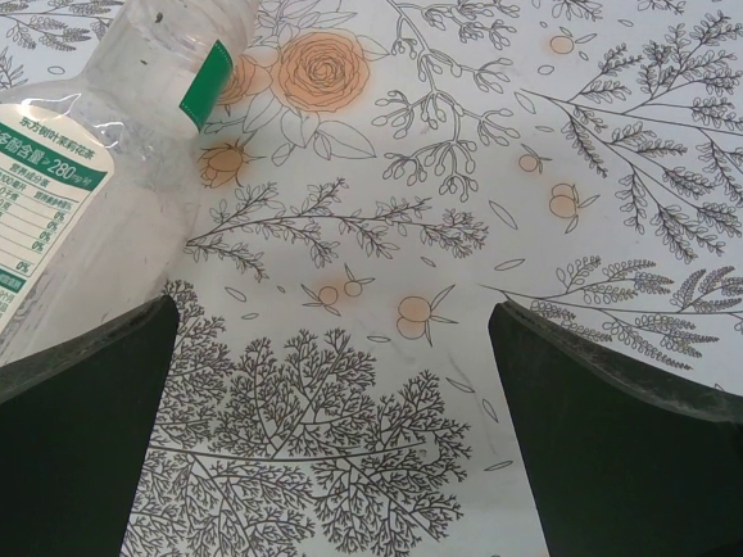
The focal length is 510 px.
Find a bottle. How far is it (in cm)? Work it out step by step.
Location: (62, 190)
Endpoints: (7, 91), (165, 274)
Span in pixels = sqrt((165 - 7)^2 + (274 - 91)^2) = 242 px
True span: about 7.1 cm
Depth = focal length * true span / span in pixels = 510 * 7.1 / 242 = 15.0 cm
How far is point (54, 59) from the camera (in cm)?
21.7
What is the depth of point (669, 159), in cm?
18.4
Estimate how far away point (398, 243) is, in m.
0.182
